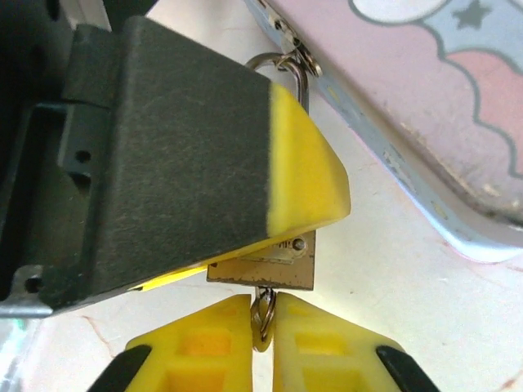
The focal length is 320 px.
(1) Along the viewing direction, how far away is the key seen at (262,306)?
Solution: approximately 8.8cm
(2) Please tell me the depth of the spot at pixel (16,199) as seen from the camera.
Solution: approximately 6.0cm
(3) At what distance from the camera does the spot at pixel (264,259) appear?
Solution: approximately 8.1cm
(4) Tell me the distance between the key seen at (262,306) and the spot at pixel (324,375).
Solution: approximately 3.1cm
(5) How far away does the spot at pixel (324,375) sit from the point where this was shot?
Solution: approximately 5.9cm
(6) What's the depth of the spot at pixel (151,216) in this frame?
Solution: approximately 5.5cm
